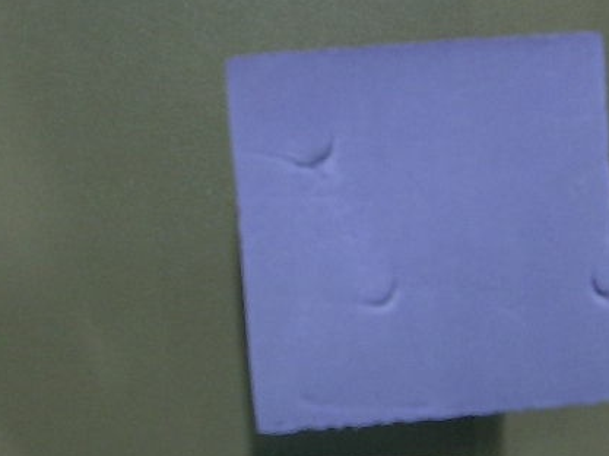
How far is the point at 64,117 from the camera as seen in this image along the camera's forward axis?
0.165 metres

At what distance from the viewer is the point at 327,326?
107 millimetres

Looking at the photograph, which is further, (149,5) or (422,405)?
(149,5)

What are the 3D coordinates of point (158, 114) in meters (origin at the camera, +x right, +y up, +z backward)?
(-0.036, 0.028, -0.165)

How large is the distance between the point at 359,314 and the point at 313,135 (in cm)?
2.9

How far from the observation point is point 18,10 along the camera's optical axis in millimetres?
163

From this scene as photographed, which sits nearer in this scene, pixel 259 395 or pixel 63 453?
pixel 259 395

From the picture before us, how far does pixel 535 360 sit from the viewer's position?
0.354 feet

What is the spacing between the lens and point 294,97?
0.107 m

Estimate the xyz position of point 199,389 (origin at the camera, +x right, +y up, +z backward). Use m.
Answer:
(-0.026, -0.040, -0.168)

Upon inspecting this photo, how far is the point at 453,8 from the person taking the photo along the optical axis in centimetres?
16.7

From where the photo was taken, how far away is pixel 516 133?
0.107 m

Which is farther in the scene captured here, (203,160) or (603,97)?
(203,160)

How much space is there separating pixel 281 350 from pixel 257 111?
0.124 ft

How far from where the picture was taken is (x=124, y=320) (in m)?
0.167

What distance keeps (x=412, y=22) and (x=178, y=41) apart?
0.058 metres

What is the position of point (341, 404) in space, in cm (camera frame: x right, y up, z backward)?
(0.6, -2.8, -10.7)

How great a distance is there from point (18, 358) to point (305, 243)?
9.7 cm

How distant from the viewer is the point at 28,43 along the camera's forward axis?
0.164 meters

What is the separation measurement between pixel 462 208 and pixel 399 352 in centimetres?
2.5

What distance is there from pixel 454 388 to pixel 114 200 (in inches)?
3.82
